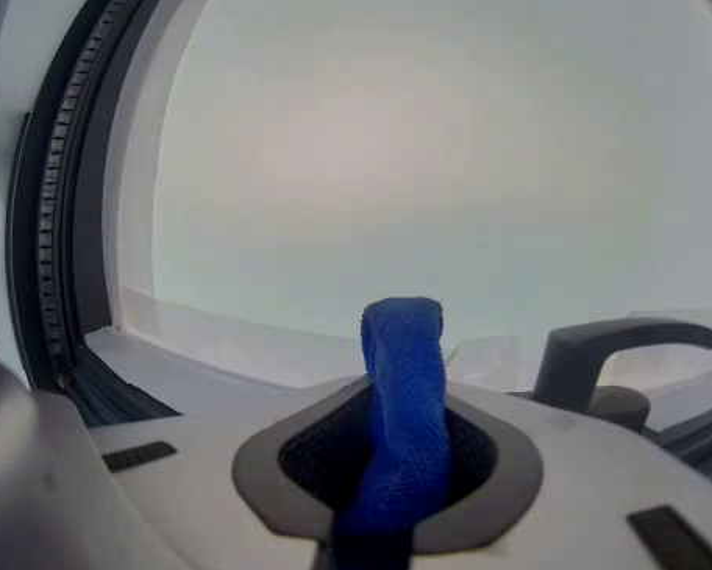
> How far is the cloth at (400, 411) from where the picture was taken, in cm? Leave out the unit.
6.8
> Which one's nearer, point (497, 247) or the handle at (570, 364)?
handle at (570, 364)
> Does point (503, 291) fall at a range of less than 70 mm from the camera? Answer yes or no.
No
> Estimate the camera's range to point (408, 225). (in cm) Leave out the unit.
11.5
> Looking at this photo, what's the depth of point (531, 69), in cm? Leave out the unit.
7.8
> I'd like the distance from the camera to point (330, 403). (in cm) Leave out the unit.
8.6
